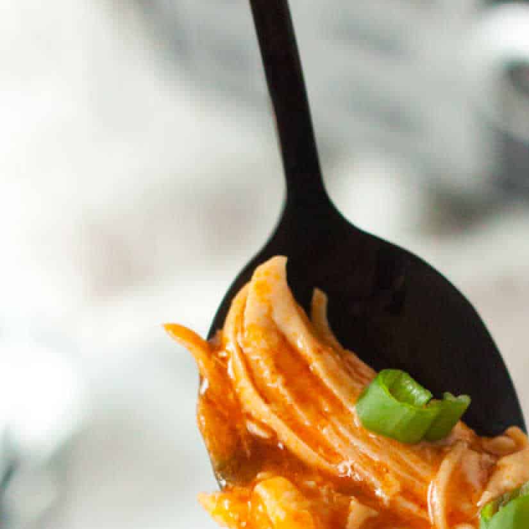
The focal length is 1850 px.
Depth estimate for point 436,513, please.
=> 8.2 in
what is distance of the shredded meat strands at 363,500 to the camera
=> 8.5 in
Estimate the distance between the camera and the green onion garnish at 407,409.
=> 8.3 in
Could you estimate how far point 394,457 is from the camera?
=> 8.4 in
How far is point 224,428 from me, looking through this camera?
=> 8.5 in
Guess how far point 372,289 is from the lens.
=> 9.2 in
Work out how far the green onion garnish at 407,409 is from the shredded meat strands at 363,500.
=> 0.5 in
